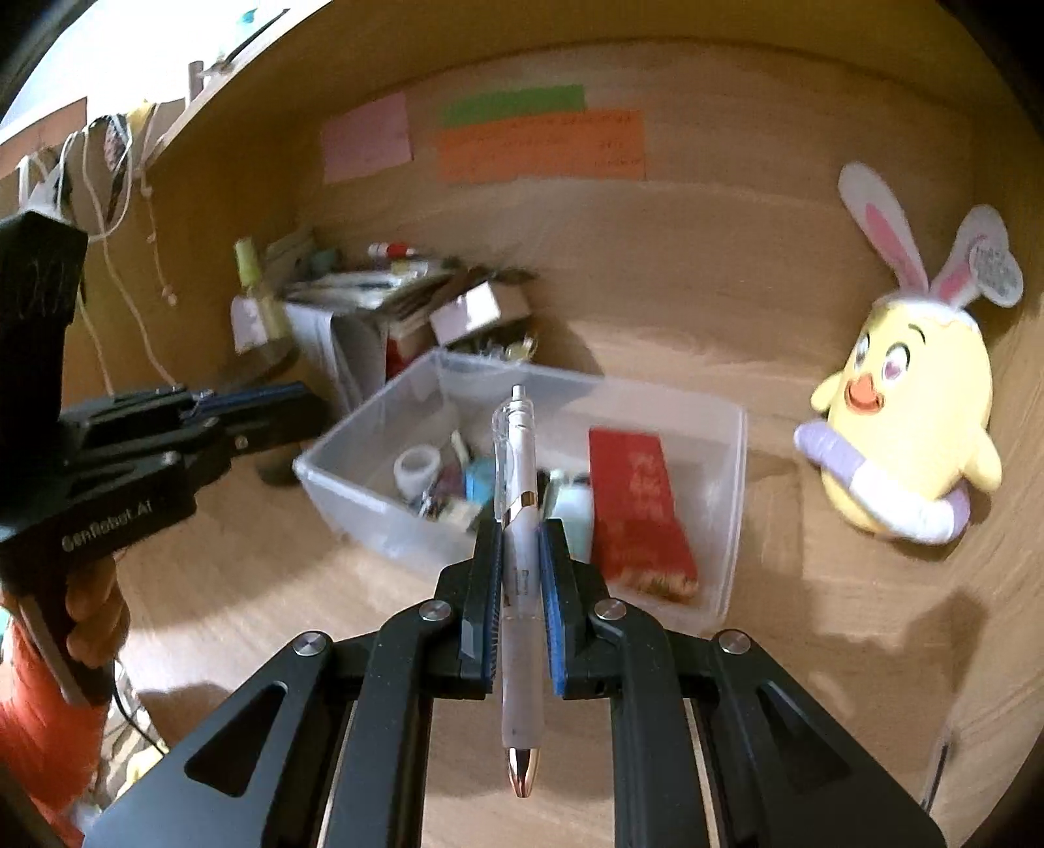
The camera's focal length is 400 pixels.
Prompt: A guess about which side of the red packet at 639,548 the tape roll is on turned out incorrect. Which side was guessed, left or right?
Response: right

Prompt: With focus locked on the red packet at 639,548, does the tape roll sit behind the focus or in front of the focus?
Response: behind the focus

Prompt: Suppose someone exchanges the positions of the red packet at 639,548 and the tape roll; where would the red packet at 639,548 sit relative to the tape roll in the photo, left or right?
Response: left

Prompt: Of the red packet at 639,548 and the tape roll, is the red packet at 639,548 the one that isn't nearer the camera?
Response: no

